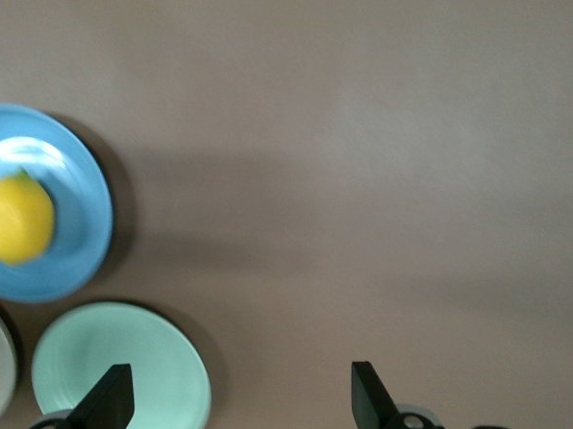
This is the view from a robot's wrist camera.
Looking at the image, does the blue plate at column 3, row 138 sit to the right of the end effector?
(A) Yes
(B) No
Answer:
B
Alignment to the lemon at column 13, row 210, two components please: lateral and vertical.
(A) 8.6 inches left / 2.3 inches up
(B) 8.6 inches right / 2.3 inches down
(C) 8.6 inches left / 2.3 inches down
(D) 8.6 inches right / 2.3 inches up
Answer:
A
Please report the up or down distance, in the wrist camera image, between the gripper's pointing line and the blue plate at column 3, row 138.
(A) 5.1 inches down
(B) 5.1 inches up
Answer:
B
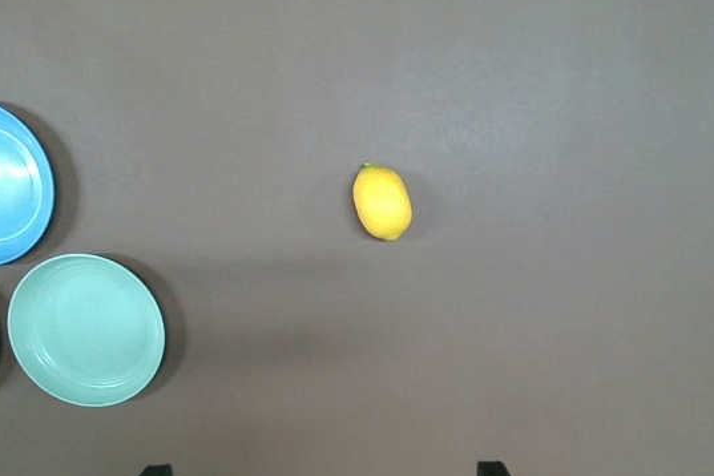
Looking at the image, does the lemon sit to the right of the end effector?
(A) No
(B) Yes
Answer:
B
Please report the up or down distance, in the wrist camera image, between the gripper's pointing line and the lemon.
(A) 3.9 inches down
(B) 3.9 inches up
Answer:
B
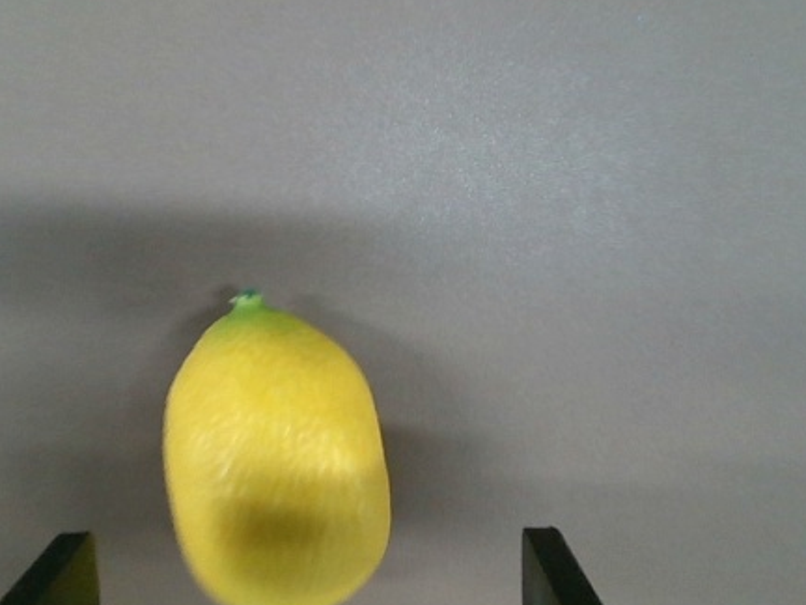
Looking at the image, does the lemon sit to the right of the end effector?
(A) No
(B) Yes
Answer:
A
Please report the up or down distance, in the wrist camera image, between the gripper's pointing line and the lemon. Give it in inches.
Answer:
0.6 inches up
